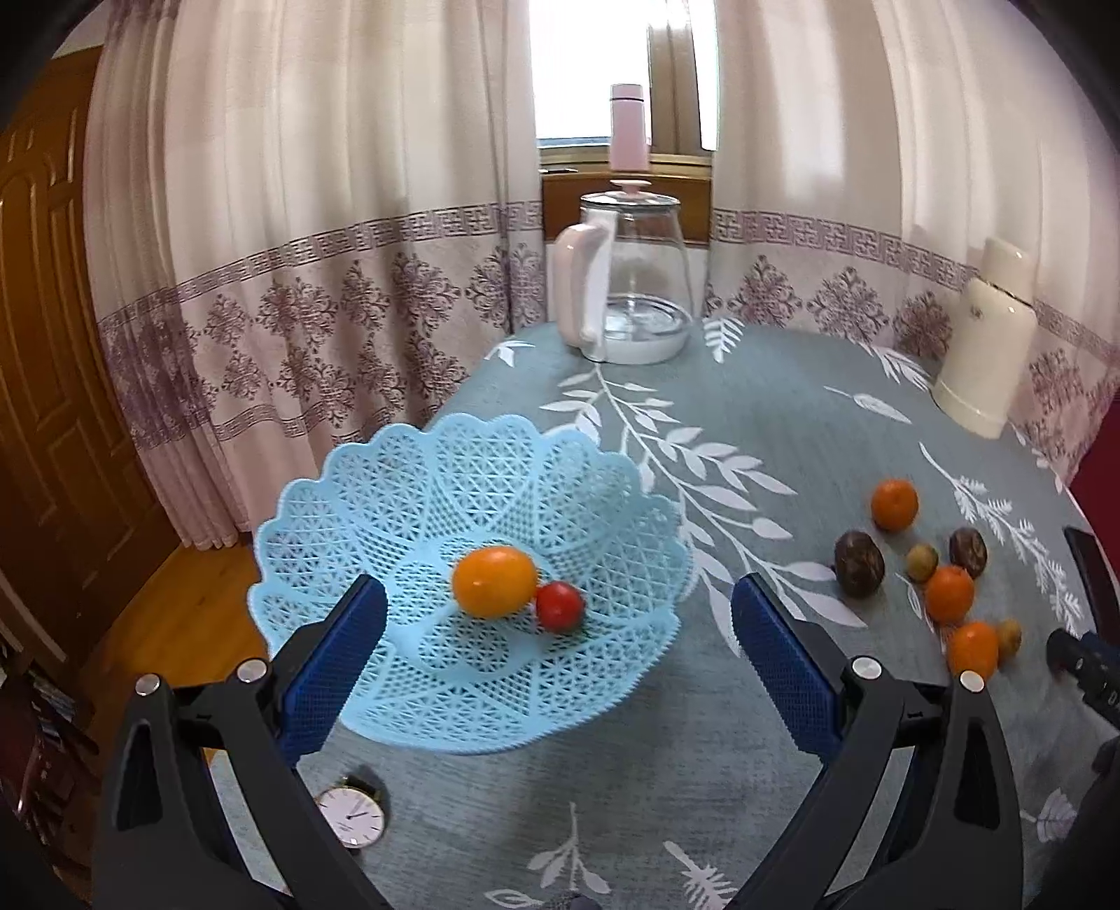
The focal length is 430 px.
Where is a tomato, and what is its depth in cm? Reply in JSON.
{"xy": [558, 601], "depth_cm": 20.4}
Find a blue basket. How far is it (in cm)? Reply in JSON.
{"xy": [398, 507], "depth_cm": 26.3}
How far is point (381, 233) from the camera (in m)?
0.604
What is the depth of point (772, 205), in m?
0.499
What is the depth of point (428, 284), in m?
0.654
